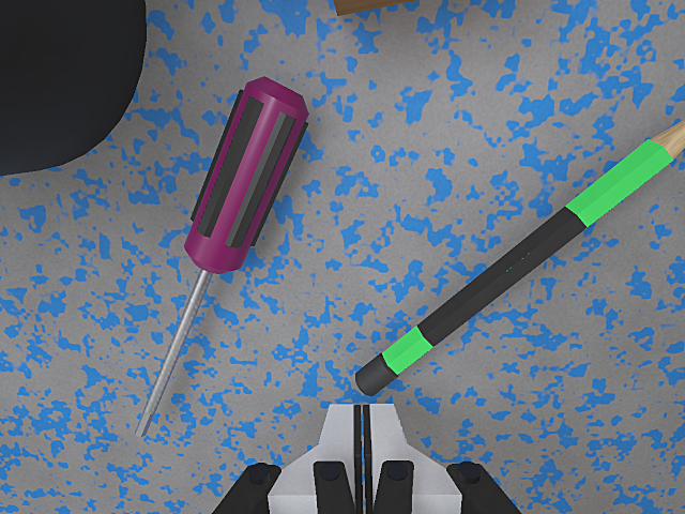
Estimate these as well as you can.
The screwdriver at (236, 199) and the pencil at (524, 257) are three inches apart.
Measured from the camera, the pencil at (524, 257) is four inches away.
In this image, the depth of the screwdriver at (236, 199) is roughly four inches.
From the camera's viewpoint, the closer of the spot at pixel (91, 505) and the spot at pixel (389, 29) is the spot at pixel (389, 29).
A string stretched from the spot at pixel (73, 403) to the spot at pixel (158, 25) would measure five inches.
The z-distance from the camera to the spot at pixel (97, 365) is five inches.
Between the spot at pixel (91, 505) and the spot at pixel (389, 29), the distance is seven inches.
